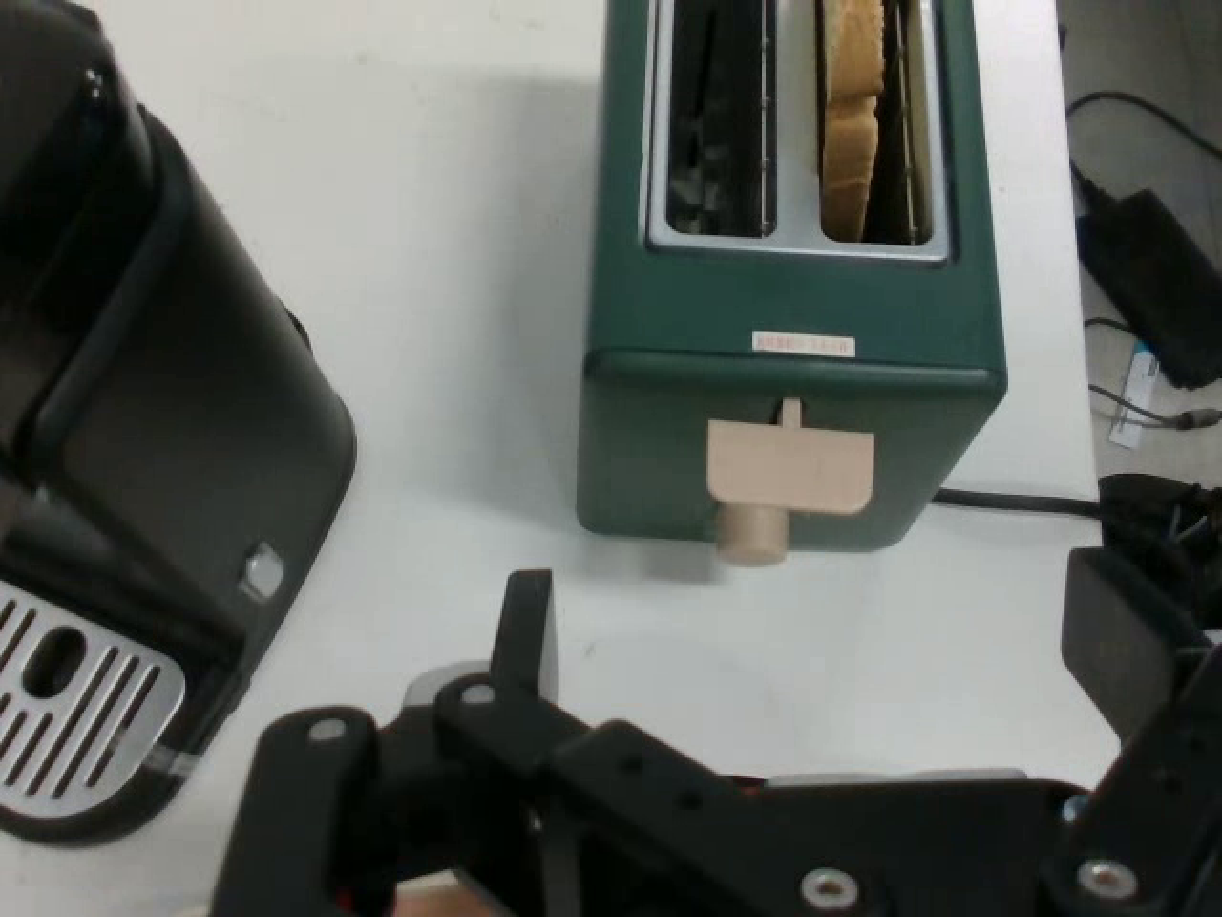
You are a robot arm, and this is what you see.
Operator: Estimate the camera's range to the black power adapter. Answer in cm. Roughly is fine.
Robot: Around 113 cm.
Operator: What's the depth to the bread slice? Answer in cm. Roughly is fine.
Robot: Around 34 cm.
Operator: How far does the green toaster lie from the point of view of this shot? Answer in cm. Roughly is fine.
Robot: Around 34 cm.
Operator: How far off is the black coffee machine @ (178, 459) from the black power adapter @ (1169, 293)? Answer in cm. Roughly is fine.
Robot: Around 105 cm.
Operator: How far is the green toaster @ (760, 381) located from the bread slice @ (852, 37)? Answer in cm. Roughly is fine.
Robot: Around 10 cm.
